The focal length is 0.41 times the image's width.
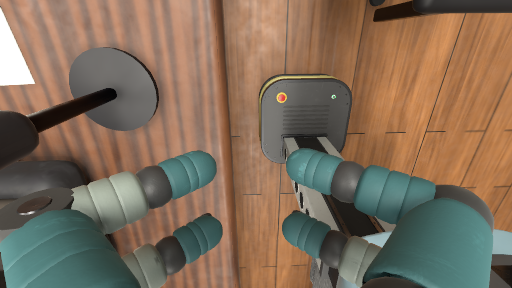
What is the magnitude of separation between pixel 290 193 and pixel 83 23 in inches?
55.03

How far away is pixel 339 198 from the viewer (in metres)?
0.083

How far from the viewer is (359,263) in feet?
0.291

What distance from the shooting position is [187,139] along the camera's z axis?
55.0 cm

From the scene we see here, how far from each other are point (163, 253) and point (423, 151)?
70.24 inches

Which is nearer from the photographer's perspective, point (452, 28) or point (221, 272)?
point (221, 272)

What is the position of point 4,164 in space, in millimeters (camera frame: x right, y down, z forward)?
(-273, 22, 241)

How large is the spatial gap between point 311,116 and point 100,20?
33.92 inches

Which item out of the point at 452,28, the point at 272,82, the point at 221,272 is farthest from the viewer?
the point at 452,28

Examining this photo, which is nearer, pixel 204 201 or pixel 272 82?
pixel 204 201

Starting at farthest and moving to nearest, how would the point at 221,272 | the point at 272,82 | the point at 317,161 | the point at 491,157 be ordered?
the point at 491,157
the point at 272,82
the point at 221,272
the point at 317,161

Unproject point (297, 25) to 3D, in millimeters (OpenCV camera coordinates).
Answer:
(210, -599, 1122)

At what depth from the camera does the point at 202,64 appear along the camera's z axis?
47.8cm

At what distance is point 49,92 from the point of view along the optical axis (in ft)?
1.608

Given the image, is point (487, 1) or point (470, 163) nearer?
point (487, 1)

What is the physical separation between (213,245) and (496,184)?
2323 mm

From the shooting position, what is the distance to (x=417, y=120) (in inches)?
53.85

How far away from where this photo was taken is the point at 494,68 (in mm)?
1252

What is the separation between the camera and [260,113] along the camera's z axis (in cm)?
108.3

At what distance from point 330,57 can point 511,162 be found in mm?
1520

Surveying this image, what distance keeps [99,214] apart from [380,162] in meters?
1.673

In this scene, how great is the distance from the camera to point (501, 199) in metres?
1.666

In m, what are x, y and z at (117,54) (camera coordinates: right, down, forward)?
(-0.280, -0.181, 0.449)
